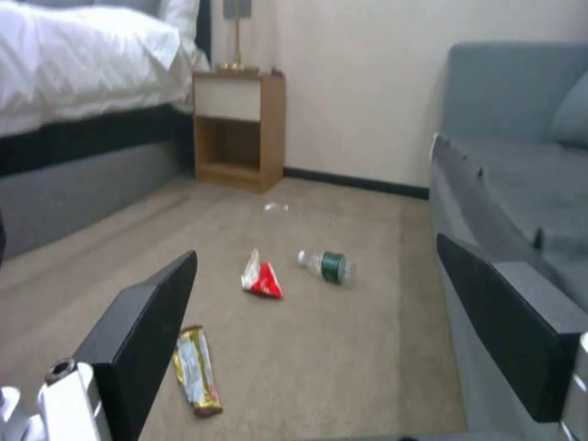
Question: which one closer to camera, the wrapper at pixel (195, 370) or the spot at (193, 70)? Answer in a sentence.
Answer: Looking at the wrapper at pixel (195, 370) and the spot at (193, 70), what sits nearer the lens is the wrapper at pixel (195, 370).

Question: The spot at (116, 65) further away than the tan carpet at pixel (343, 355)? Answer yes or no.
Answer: yes

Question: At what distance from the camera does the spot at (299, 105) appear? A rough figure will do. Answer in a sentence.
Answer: From the look of it, the spot at (299, 105) is 1723 millimeters from the camera.

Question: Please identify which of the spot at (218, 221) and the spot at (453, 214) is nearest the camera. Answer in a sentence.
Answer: The nearer to the camera, of the spot at (218, 221) and the spot at (453, 214), is the spot at (453, 214).

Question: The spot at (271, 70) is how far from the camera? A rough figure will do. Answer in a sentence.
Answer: The spot at (271, 70) sits 1733 millimeters from the camera.

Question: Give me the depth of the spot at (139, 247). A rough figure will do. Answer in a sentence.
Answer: The spot at (139, 247) appears at a camera distance of 1012 millimeters.

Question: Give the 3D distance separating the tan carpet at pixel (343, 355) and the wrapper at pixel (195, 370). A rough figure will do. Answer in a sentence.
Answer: The distance from the tan carpet at pixel (343, 355) to the wrapper at pixel (195, 370) is 308 millimeters.

